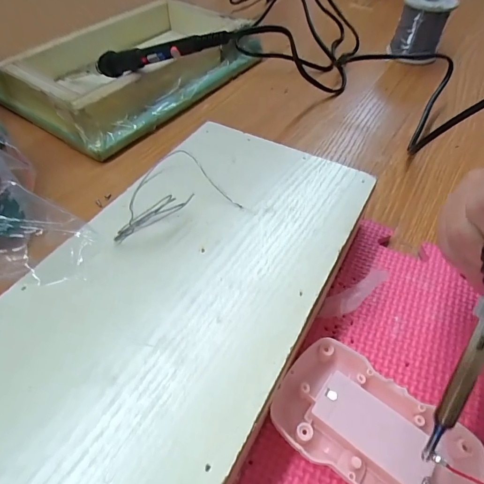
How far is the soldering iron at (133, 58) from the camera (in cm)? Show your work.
Edges: (64, 74), (226, 44)
Actual span parallel to the image plane ≈ 15.2 cm
Span in pixels = √((226 − 64)² + (74 − 44)²) = 165 px
Focal length ≈ 350 px
Depth = focal length × actual span ÷ span in pixels = 350 × 15.2 ÷ 165 = 32.2 cm
